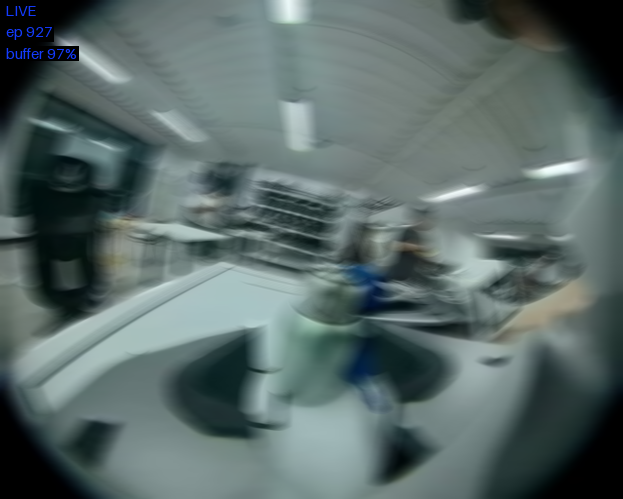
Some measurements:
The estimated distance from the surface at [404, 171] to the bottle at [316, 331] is 3.44 metres.
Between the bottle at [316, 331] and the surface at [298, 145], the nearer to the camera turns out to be the bottle at [316, 331].
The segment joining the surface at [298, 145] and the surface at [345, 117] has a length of 0.92 metres.
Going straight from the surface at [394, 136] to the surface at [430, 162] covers 0.83 metres.
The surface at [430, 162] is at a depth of 1.93 metres.
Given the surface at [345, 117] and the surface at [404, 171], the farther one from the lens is the surface at [404, 171].
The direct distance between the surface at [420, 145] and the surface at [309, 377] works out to 2.93 metres.
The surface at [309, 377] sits 0.10 metres from the camera.
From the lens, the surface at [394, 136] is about 1.79 metres away.
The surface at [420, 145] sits 1.72 metres from the camera.
